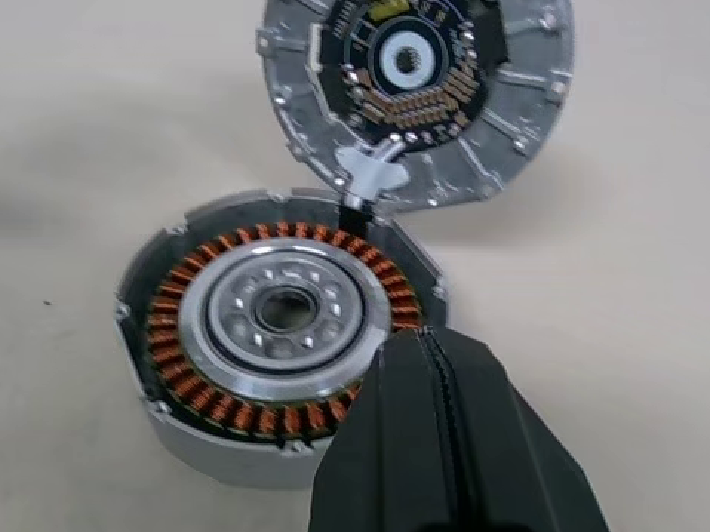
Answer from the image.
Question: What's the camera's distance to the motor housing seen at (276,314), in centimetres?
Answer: 16.8 centimetres

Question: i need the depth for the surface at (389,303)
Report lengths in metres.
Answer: 0.172 metres

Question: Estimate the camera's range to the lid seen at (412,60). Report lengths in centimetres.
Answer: 17.4 centimetres

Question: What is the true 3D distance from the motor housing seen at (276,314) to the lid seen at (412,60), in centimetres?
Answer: 8.4 centimetres

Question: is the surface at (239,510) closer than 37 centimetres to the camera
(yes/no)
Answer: Yes

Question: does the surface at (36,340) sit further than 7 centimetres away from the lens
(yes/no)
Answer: Yes

